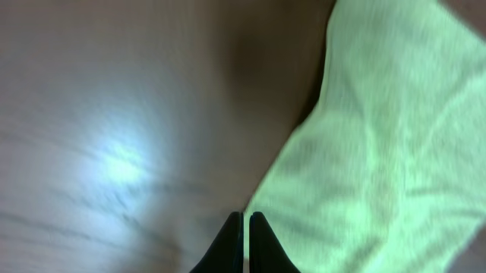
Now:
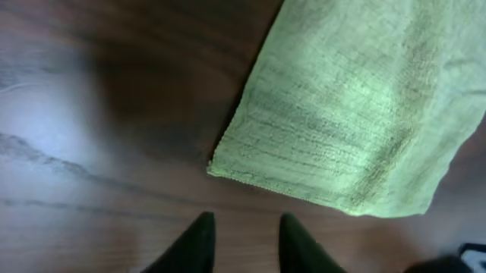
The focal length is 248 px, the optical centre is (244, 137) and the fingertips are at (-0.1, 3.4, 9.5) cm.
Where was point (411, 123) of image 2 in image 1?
[380, 235]
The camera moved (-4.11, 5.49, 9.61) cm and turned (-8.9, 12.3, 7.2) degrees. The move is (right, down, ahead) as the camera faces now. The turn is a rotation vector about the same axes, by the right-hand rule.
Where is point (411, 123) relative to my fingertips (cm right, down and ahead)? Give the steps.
Same point in image 1: (380, 235)
Lens distortion: small
Without the rotation = (380, 235) rotated by (8.9, -12.3, -7.2) degrees = (321, 174)
Shift in x = 321 - 411 = -90 px
Pixels from centre = 321 - 244 = 77 px
Depth = (focal length * move right - pixels from centre * move ahead) / shift = (248 * (-4.11) - 77 * 9.61) / (-90) = (-1019.28 - 739.97) / (-90) = -1759.25 / (-90) = 19.5 cm
Right of the camera = (x - centre x) * depth / focal length = (411 - 244) * 19.5 / 248 = 13.1 cm
Down from the camera = (y - centre y) * depth / focal length = (123 - 137) * 19.5 / 248 = -1.1 cm
Offset = (right, down, depth) - fingertips = (13.1, -1.1, 19.5) - (-0.1, 3.4, 9.5) = (13.2, -4.5, 10.0) cm
Between the fingers? no
